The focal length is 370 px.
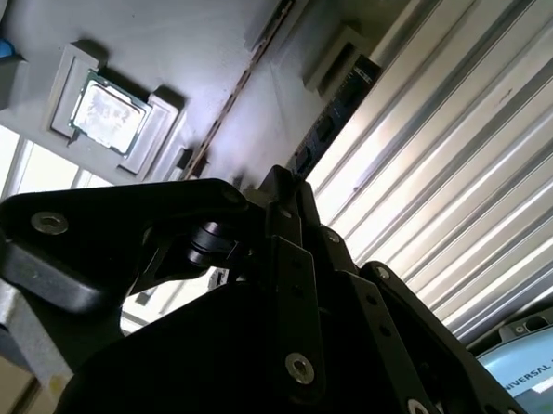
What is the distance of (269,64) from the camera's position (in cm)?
19.9

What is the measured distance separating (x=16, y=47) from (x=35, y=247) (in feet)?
0.618

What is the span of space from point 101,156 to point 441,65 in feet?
0.679

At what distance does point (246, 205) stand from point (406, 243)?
0.187 meters

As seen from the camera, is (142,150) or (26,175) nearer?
(142,150)

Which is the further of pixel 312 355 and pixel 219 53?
pixel 219 53

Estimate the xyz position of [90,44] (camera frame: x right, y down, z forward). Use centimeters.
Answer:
(-10.0, -8.8, 19.4)

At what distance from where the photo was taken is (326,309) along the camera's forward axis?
9.4 cm

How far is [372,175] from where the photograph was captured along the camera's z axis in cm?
24.0

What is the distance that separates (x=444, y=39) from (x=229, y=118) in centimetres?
12.6

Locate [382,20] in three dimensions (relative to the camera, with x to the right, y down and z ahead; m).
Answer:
(0.055, -0.097, 0.189)

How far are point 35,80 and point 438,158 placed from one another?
0.802ft

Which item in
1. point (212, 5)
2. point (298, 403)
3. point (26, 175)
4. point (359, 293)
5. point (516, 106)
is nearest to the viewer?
point (298, 403)

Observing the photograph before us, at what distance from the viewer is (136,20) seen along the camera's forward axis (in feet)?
0.620

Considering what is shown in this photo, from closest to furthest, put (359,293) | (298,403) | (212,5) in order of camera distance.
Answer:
(298,403) < (359,293) < (212,5)

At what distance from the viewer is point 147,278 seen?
0.300ft

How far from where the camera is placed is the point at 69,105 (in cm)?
20.3

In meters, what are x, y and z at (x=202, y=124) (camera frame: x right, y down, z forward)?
(-0.044, -0.049, 0.217)

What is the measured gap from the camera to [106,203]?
0.085 meters

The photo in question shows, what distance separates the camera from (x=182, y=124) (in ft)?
0.709

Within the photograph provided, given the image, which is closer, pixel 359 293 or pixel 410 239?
pixel 359 293

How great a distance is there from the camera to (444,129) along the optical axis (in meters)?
0.223

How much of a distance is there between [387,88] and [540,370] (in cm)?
24.2
